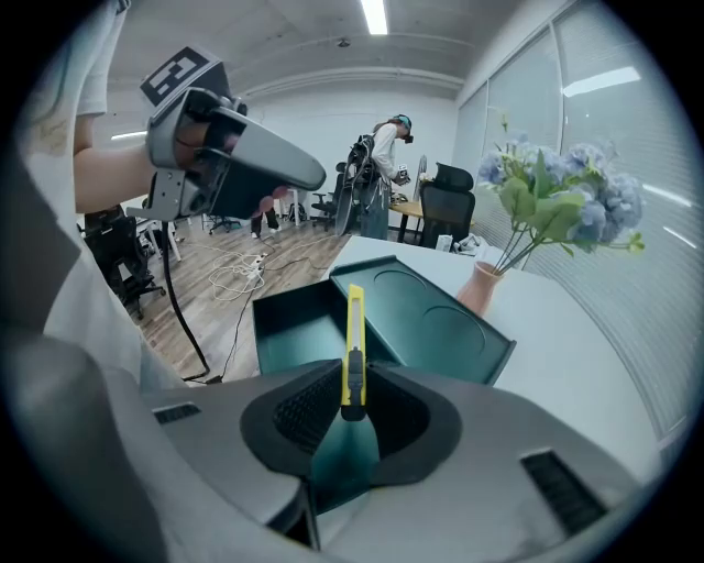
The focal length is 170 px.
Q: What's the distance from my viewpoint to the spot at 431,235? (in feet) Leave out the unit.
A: 4
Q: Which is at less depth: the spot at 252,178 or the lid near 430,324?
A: spot at 252,178
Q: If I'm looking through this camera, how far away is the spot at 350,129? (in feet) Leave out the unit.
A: 8
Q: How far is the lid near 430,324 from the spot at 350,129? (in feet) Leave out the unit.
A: 12
